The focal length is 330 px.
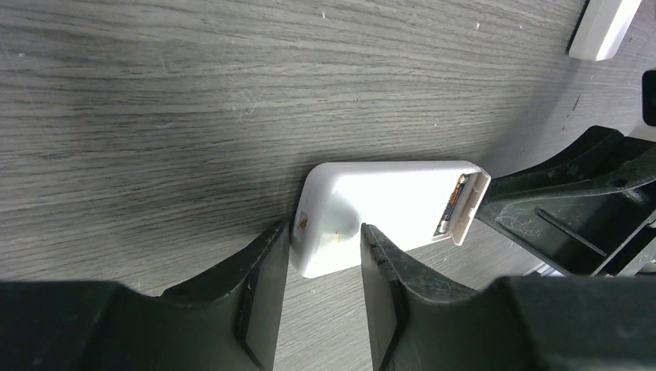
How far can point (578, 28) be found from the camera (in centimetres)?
23.3

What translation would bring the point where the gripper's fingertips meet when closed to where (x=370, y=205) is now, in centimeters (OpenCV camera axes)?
(2.3, -0.9, 0.9)

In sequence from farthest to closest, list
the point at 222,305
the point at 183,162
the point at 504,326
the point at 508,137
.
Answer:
the point at 508,137 → the point at 183,162 → the point at 222,305 → the point at 504,326

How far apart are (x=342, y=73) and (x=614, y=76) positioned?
0.362 metres

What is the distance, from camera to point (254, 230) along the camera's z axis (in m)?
0.143

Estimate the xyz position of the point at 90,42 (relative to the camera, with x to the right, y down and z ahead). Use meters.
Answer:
(-0.059, -0.036, 0.082)

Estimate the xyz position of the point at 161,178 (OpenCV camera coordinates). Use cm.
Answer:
(-5.4, -0.2, 10.8)

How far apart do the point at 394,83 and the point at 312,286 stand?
116 mm

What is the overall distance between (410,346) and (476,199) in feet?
0.562

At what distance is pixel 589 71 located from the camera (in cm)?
29.0

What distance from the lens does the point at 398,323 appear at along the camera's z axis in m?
0.068

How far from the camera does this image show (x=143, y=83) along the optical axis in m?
0.093

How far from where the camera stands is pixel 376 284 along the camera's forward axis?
96mm

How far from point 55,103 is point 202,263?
7.5 centimetres

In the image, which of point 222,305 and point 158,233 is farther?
point 158,233

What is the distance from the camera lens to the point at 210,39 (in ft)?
0.321

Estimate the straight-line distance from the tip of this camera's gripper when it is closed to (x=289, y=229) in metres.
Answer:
0.016

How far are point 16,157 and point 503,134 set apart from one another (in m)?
0.266

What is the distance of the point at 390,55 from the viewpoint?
5.62 inches

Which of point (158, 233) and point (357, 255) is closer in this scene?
point (158, 233)

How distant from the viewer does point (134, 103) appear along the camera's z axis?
94 mm

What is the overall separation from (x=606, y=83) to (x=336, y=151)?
0.344 meters

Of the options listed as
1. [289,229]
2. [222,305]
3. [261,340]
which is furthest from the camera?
[289,229]

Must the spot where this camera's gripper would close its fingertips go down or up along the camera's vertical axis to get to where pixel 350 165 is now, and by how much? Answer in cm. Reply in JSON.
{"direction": "up", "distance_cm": 2.8}

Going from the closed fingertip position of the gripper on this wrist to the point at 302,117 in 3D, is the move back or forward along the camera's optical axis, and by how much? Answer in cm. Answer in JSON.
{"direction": "back", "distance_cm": 1.8}

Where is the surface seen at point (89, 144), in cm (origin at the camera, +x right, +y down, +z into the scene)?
(-6.6, -1.2, 9.2)

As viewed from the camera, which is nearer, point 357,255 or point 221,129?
point 221,129
